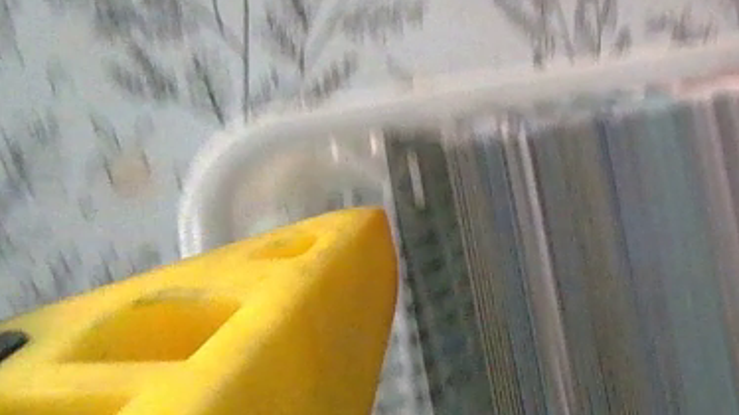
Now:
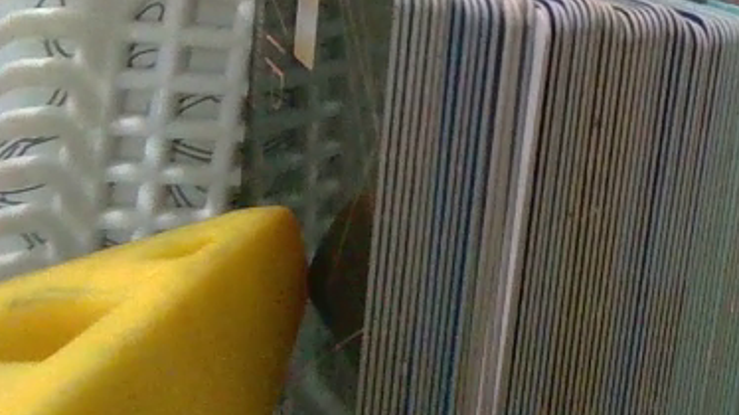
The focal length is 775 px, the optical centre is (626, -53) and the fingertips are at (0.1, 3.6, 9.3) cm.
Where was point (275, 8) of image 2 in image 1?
[402, 186]
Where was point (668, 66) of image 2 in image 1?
[602, 141]
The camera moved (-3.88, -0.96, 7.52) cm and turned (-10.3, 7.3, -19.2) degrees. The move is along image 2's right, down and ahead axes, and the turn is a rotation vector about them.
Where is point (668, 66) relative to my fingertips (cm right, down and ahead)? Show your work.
In image 1: (602, 141)
Lens distortion: small
With the camera's turn undone = (602, 141) rotated by (10.3, -7.3, 19.2) degrees = (467, -33)
Parallax in x = 467 - 668 = -201 px
Pixels from centre = 467 - 626 = -159 px
Depth = (focal length · move right - pixels from centre · move ahead) / parallax = (775 · (-3.88) - (-159) · 7.52) / (-201) = (-3007 - (-1195.68)) / (-201) = -1811.32 / (-201) = 9.0 cm
Right of the camera = (x - centre x) · depth / focal length = (668 - 626) · 9.0 / 775 = 0.5 cm
Down from the camera = (y - centre y) · depth / focal length = (66 - (-53)) · 9.0 / 775 = 1.4 cm
From the fingertips = (right, down, depth) - fingertips = (0.5, 1.4, 9.0) - (0.1, 3.6, 9.3) = (0.4, -2.2, -0.3) cm
Would closing now pinch that exact spot? no
